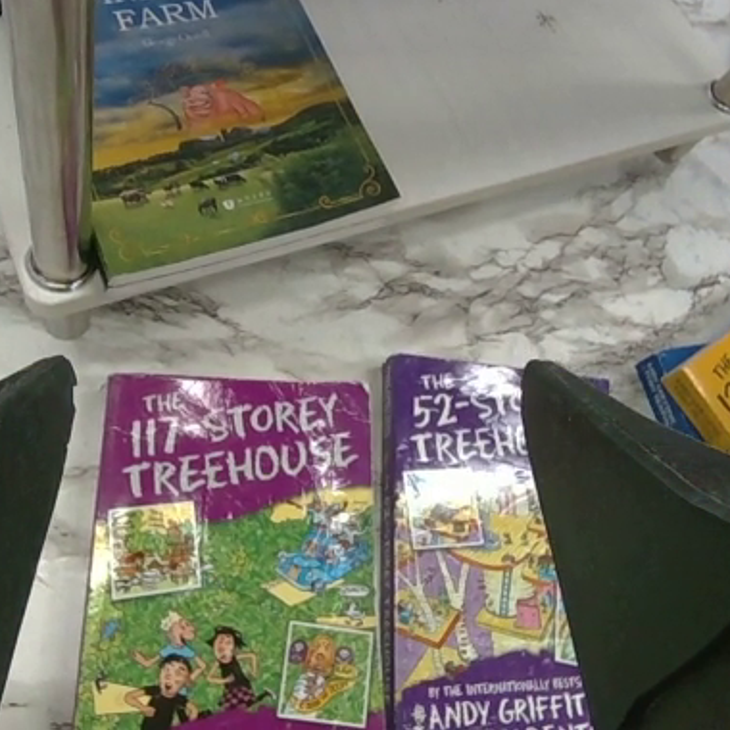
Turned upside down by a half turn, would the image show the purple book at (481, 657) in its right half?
no
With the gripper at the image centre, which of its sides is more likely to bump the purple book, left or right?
right
